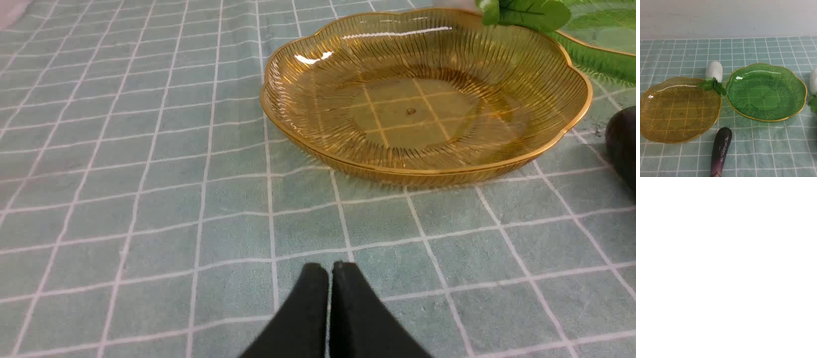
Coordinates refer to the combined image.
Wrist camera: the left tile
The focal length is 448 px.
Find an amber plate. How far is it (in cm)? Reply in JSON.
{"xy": [408, 99], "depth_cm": 39.8}
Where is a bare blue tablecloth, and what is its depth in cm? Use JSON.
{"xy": [124, 174], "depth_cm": 35.1}
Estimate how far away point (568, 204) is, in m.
0.293
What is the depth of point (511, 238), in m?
0.276
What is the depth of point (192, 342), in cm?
24.1
